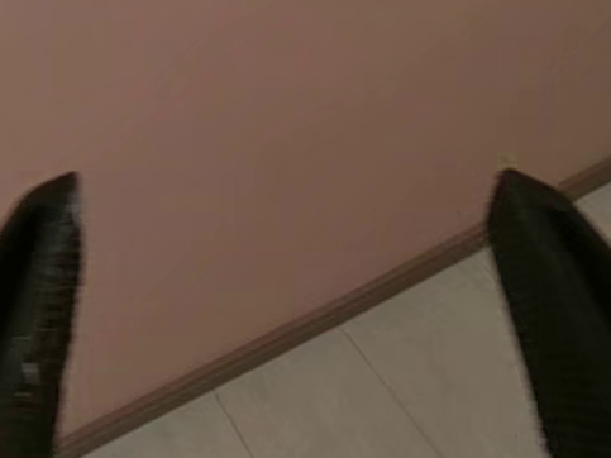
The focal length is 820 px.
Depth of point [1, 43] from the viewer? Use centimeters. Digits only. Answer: 67.6
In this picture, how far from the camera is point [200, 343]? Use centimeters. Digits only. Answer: 102.3
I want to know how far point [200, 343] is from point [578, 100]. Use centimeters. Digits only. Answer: 59.0
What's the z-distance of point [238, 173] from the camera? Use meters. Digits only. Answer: 0.894
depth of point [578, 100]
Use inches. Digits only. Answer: 44.6
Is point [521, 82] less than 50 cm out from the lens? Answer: No.
